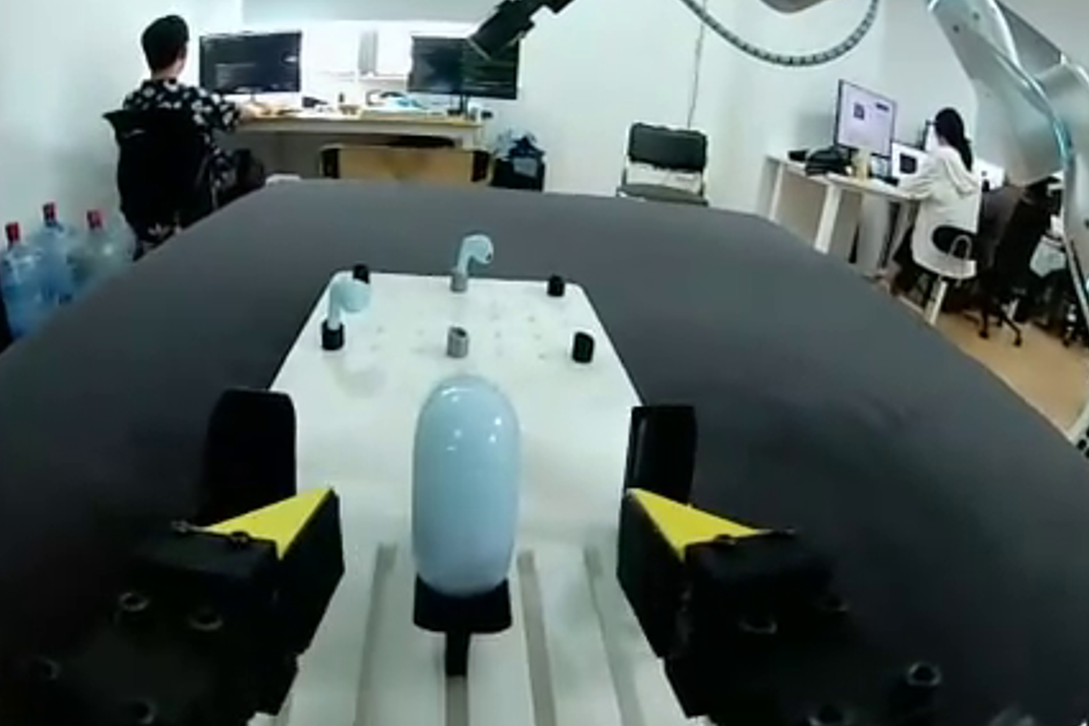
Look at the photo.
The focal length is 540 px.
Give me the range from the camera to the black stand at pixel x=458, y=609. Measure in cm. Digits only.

10.0

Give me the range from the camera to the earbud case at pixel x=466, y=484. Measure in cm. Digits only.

10.2

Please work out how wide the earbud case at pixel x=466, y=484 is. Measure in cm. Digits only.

2.2

